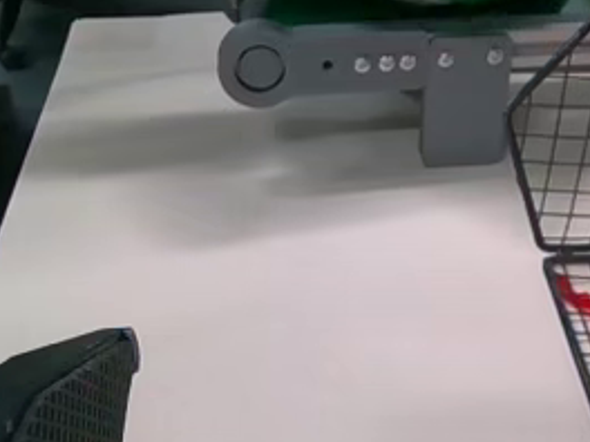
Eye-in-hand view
Q: What distance is the surface at column 309, row 217 from the camera at?
Options: 83 centimetres | 22 centimetres | 159 centimetres | 43 centimetres
A: 43 centimetres
Q: How far away does the surface at column 296, row 302 sit from the point where this was shot?
Options: 38 centimetres | 10 centimetres | 19 centimetres
A: 38 centimetres
Q: Distance from camera: which is greater, the surface at column 179, row 275 or the surface at column 381, row 400?
Options: the surface at column 381, row 400 | the surface at column 179, row 275
A: the surface at column 179, row 275
Q: Measure the straight-line distance from the surface at column 309, row 217 to the surface at column 535, row 266.
Options: 50 centimetres | 11 centimetres | 24 centimetres | 5 centimetres
A: 11 centimetres
Q: Could you tell me how far apart the surface at column 117, row 286 and the surface at column 296, row 302 really are?
Options: 16 centimetres | 33 centimetres | 4 centimetres | 8 centimetres
A: 8 centimetres
Q: What is the depth value of the surface at column 535, row 266?
Options: 79 centimetres | 39 centimetres | 160 centimetres
A: 39 centimetres
Q: What's the camera depth reading for the surface at column 117, row 286?
Options: 19 centimetres | 39 centimetres
A: 39 centimetres
Q: Distance of the surface at column 501, row 202 from the lens?
Options: 43 centimetres | 20 centimetres
A: 43 centimetres
